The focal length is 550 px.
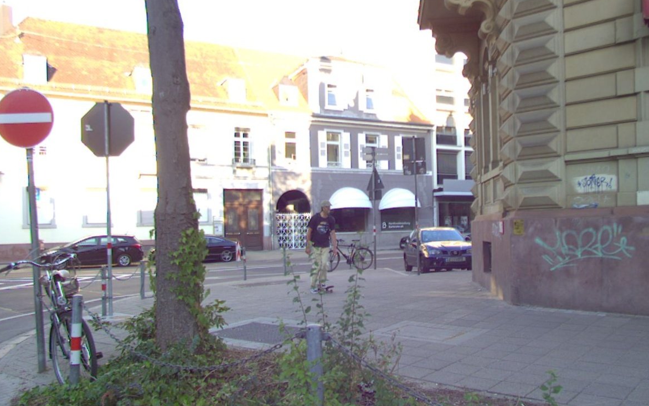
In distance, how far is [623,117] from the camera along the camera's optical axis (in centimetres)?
682

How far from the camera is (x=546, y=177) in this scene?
731cm

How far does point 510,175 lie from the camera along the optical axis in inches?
304

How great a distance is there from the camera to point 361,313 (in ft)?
25.3

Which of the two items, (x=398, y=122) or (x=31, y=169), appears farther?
(x=398, y=122)

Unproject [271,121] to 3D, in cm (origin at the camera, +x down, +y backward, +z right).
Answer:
(-482, -3382, -318)

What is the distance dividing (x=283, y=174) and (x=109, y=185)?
10000mm

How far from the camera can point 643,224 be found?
649 cm

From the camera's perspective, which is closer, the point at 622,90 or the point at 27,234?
the point at 622,90

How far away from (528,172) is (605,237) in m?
1.29

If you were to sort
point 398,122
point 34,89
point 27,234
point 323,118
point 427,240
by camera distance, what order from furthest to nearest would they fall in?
point 398,122
point 323,118
point 27,234
point 427,240
point 34,89

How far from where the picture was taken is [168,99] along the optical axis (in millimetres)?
4633

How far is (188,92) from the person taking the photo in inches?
187

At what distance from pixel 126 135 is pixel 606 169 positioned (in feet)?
24.0

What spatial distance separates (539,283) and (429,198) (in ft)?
106

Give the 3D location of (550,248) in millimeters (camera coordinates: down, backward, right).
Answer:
(591, -7202, 2994)

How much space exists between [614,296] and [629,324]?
0.72 m

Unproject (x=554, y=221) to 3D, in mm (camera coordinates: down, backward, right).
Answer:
(236, -7215, 3033)

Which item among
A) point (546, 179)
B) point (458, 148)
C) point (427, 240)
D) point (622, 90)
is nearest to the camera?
point (622, 90)

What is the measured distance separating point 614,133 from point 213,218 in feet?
89.7

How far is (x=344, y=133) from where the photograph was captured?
36.5 m

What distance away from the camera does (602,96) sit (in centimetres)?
699

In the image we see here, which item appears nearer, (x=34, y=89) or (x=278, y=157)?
(x=34, y=89)
